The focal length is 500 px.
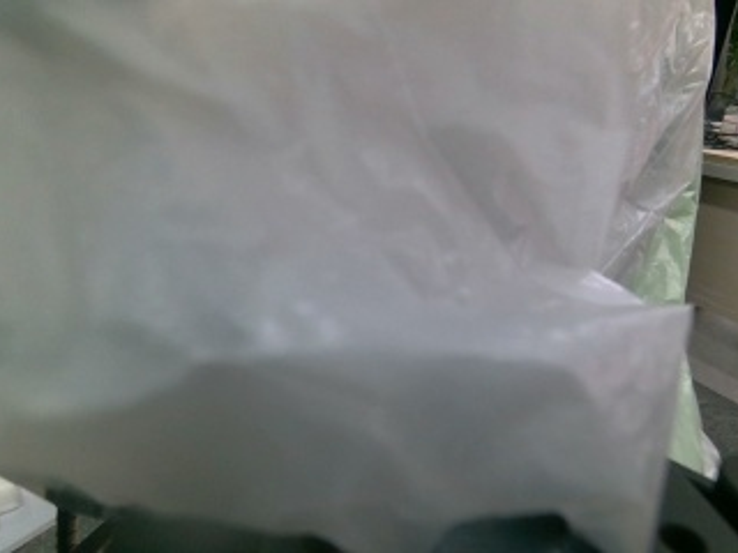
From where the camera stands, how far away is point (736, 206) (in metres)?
1.537

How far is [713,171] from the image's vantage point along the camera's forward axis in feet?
5.185

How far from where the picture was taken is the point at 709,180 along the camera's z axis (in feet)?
5.271

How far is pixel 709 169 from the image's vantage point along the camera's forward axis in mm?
1593

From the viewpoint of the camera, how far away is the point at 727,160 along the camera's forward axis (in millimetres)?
1558

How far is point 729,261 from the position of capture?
1587 millimetres
